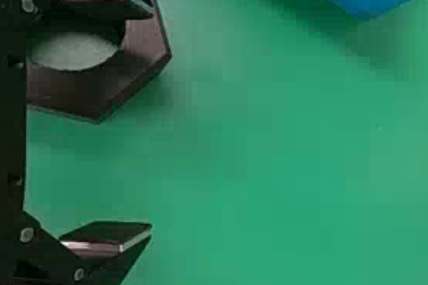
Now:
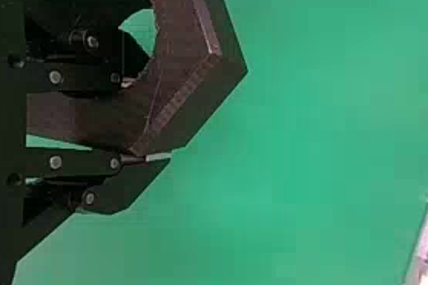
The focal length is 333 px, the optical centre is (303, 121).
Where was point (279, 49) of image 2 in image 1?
[327, 165]
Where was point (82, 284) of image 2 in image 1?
out of view
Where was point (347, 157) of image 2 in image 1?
[407, 278]
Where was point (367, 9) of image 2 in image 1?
[414, 112]
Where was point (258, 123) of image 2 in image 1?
[306, 250]
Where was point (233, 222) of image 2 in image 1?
out of view
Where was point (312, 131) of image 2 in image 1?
[366, 252]
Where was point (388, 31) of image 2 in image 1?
out of view
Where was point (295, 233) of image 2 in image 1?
out of view
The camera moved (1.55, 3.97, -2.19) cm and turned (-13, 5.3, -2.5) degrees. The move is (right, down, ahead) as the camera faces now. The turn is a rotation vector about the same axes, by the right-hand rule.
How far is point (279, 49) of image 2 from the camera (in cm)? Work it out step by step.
In image 1: (327, 165)
Lens distortion: small
Without the rotation = (327, 165) rotated by (13, -5.3, 2.5) degrees = (296, 89)
Shift in y = 89 - 49 = 40 px
Pixels from centre = 89 - 121 = -32 px
Depth = (focal length · move down - pixels from centre · move ahead) / shift = (333 · 3.97 - (-32) · (-2.19)) / 40 = (1322.01 - 70.08) / 40 = 1251.93 / 40 = 31.3 cm
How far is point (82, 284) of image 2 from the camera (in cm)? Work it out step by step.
In image 1: out of view, so can't triangulate
Estimated depth ≈ 23.8 cm
